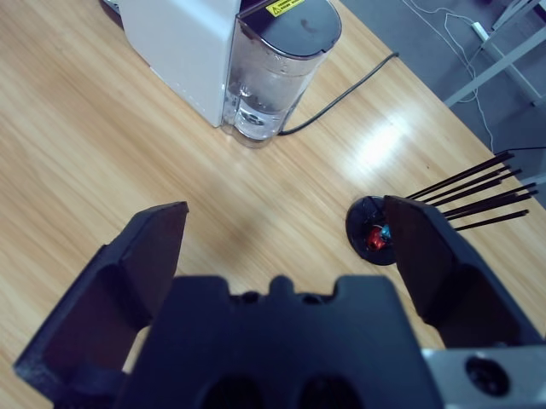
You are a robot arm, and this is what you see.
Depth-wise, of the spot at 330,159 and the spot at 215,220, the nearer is the spot at 215,220.
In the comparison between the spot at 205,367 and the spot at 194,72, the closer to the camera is the spot at 205,367.
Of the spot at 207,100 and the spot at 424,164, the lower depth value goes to the spot at 207,100.
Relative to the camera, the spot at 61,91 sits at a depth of 310 millimeters.
